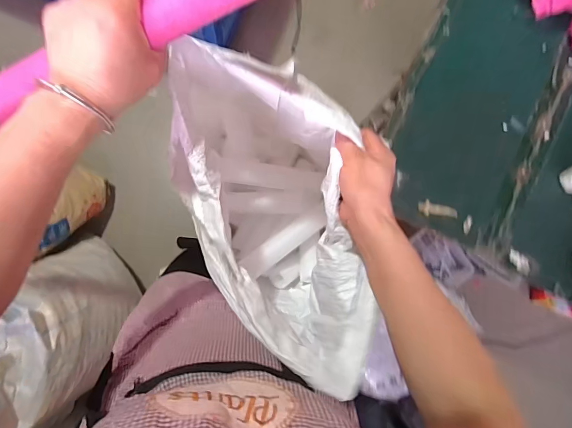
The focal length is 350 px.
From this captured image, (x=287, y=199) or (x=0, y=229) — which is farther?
(x=287, y=199)

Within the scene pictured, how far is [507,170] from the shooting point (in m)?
0.637

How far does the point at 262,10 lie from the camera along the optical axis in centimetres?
132.4

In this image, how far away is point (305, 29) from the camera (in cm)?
129.3

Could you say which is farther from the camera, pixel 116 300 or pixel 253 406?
pixel 116 300

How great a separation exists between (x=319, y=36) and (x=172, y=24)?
44.95 inches

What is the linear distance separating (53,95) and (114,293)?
82.9 cm

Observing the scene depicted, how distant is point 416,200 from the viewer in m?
0.619

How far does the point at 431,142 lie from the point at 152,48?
48.4 centimetres

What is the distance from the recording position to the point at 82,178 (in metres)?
1.032

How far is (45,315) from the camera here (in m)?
0.762

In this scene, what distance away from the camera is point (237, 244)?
750 millimetres

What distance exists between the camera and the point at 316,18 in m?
1.296

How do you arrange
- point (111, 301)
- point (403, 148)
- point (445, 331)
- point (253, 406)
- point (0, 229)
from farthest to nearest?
point (111, 301)
point (403, 148)
point (445, 331)
point (253, 406)
point (0, 229)

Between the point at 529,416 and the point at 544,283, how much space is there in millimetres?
1186

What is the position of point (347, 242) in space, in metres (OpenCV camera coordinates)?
(0.074, 0.034, 0.424)

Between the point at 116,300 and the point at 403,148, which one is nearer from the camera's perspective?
the point at 403,148

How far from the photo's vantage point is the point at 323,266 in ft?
1.417

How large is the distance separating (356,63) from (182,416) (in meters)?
1.307

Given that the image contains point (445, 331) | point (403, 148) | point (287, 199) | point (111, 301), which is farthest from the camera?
point (111, 301)

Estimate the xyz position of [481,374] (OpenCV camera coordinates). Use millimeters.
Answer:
(171, 140, 310)

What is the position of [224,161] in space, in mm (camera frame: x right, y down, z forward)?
(-108, -93, 622)

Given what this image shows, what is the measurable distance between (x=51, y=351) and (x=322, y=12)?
4.372 feet
